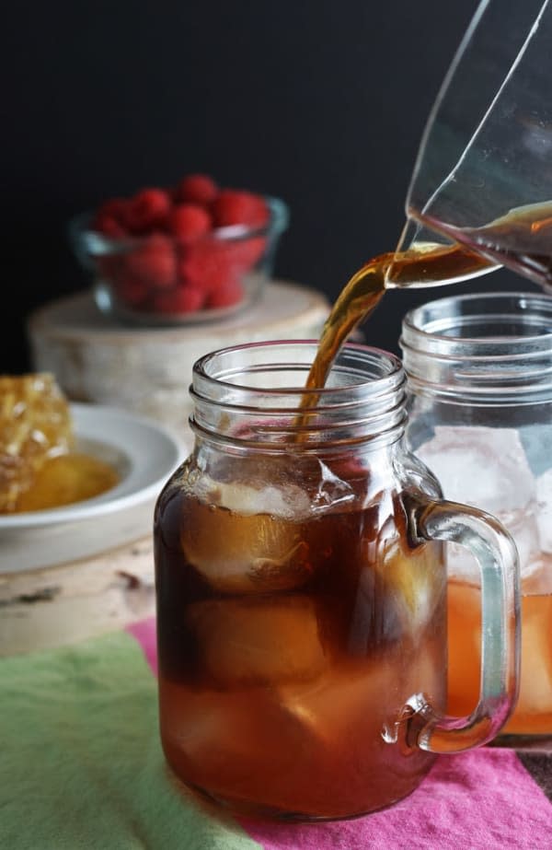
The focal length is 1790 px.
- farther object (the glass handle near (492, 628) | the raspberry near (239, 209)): the raspberry
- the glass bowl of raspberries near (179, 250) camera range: 83.5 cm
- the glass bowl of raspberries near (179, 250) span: 9.7 cm
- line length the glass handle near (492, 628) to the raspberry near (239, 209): 40.4 cm
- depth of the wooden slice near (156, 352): 83.3 cm
